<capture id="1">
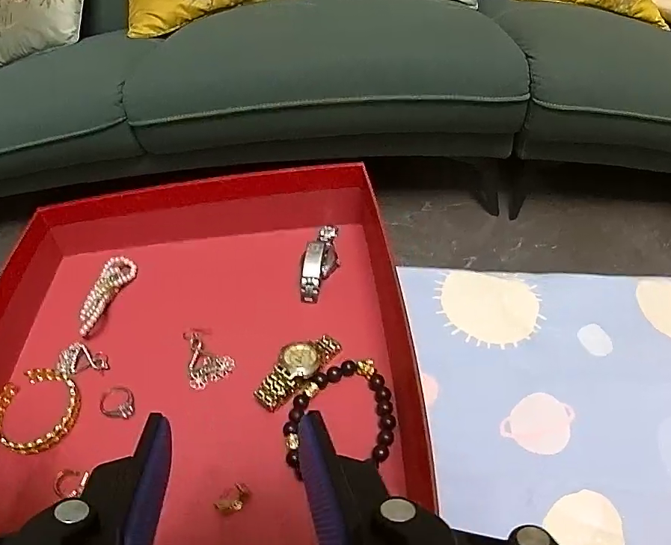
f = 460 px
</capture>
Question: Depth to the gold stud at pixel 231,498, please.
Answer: Approx. 19 centimeters

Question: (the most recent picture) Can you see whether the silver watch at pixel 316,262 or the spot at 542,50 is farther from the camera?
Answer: The spot at 542,50

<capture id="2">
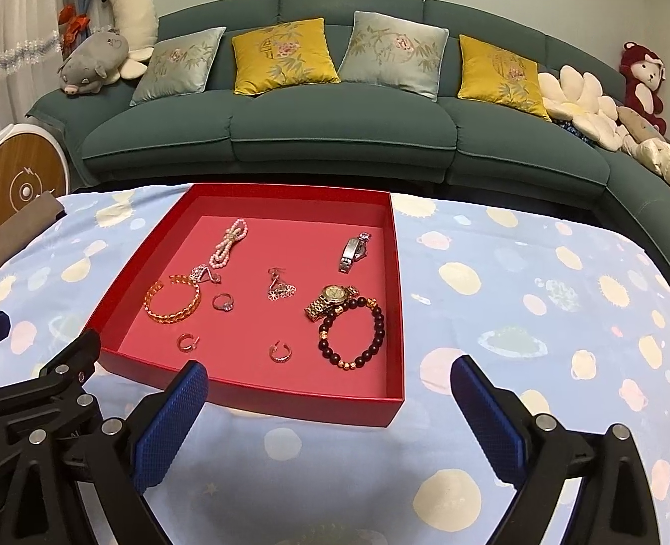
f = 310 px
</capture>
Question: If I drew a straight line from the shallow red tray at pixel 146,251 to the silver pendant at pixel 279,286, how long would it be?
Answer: Approx. 14 centimeters

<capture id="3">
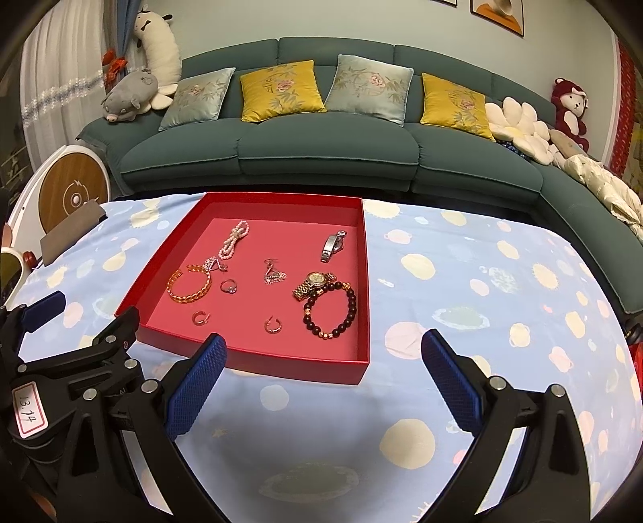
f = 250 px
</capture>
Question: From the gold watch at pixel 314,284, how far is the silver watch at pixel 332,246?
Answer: Approx. 7 centimeters

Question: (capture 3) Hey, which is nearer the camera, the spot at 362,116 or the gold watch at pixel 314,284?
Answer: The gold watch at pixel 314,284

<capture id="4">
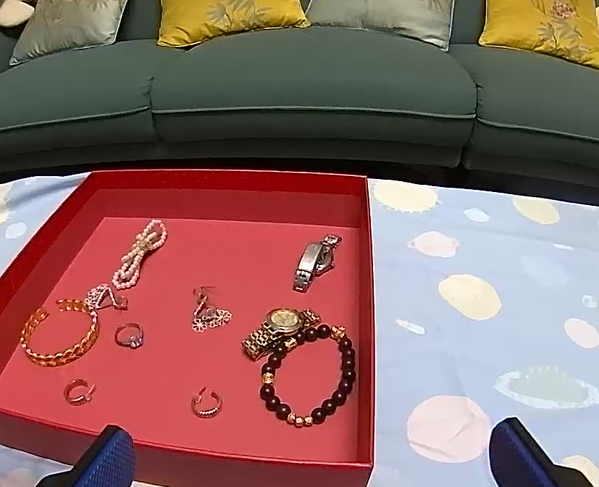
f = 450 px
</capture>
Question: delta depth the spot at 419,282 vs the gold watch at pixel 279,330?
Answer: Approx. 6 centimeters

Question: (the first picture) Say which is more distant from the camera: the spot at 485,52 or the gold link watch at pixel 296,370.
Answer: The spot at 485,52

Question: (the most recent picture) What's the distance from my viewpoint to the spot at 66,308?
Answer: Approx. 29 centimeters

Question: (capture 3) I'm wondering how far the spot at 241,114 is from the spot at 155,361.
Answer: Approx. 134 centimeters

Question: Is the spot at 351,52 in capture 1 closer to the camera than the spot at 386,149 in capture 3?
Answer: Yes

